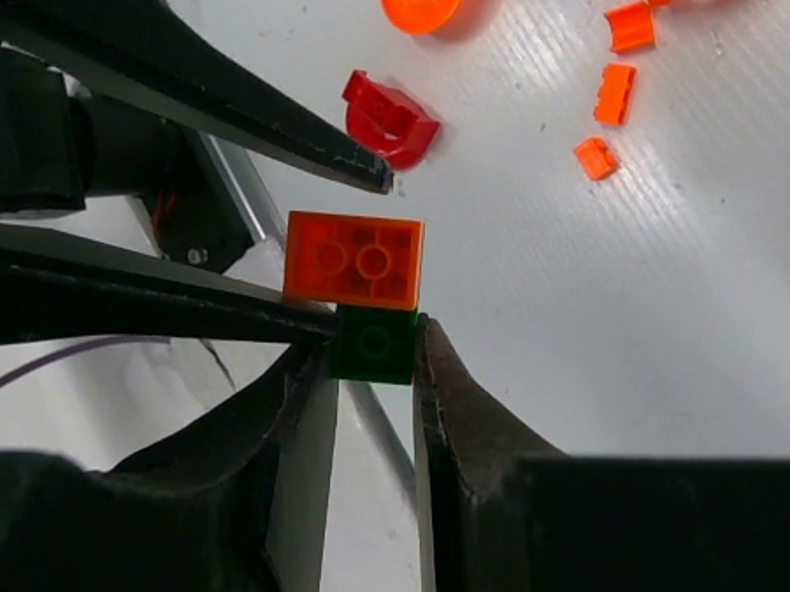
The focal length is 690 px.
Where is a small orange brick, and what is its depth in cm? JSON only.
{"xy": [599, 162], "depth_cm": 28.6}
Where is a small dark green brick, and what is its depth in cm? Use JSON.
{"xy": [373, 348], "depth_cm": 12.5}
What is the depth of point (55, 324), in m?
0.09
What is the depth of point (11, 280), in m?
0.09
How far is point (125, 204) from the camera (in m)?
0.53
